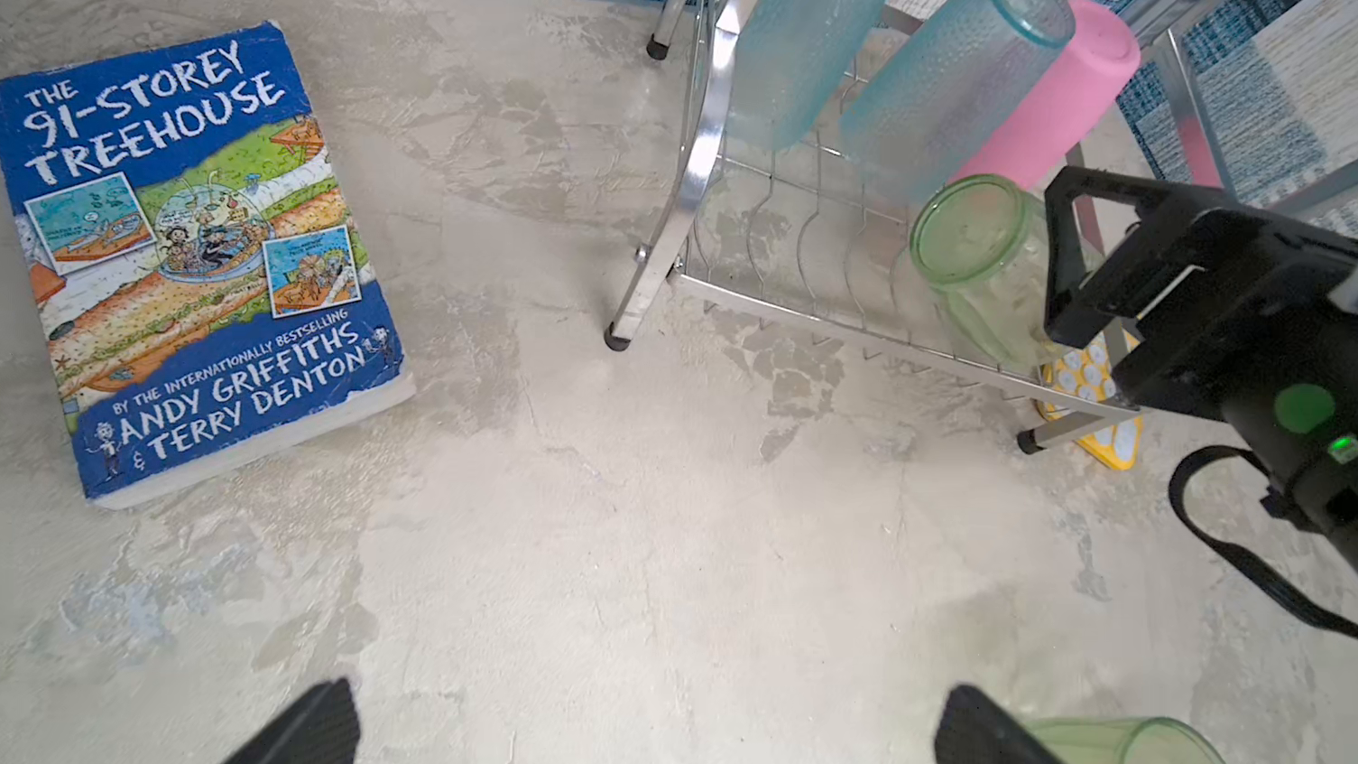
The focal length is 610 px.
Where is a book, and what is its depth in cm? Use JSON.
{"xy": [219, 328], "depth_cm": 26.9}
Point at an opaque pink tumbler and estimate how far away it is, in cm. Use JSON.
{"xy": [1061, 109], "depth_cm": 35.5}
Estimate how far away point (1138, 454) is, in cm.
47.2
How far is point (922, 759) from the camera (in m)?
0.332
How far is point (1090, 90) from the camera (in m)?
0.344
